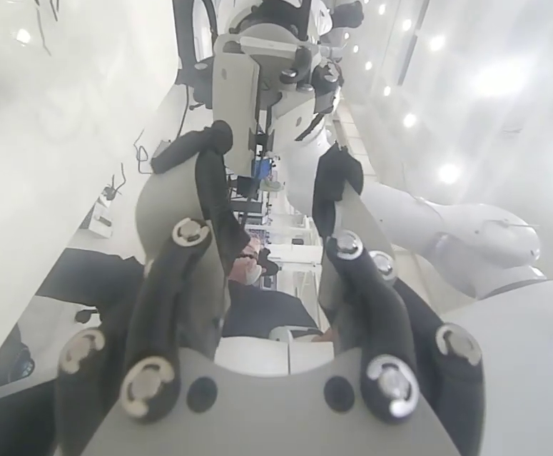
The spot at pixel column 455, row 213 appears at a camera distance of 0.5 m.
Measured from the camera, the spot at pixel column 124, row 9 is 0.4 m away.
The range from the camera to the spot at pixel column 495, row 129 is 4.2 m.
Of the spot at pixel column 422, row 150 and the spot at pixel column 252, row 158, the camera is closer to the spot at pixel column 252, row 158.
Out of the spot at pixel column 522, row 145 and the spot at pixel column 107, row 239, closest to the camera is the spot at pixel column 107, row 239.
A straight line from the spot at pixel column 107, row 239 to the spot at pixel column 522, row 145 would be 4.8 m long.
